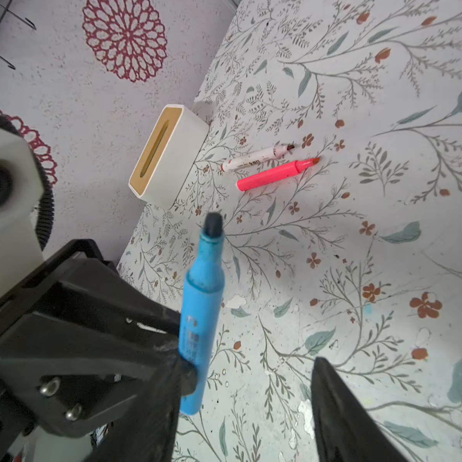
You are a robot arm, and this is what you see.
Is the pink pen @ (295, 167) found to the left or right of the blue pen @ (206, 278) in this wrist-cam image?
Right
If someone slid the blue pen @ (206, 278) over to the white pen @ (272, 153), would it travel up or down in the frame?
Up
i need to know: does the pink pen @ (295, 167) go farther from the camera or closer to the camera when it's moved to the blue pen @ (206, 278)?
Closer
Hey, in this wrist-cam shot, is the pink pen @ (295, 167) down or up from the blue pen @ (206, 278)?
Up
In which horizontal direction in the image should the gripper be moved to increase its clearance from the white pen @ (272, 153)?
Left
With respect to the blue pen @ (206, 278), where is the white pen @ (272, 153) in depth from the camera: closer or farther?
Farther
